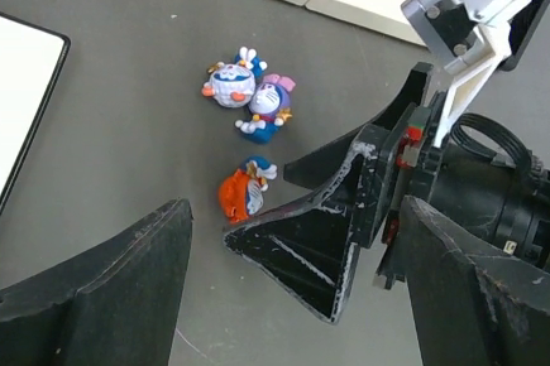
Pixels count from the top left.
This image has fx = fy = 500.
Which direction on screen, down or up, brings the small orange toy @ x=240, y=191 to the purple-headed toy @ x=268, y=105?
Up
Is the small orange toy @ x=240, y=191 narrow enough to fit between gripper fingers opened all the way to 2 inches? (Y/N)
Y
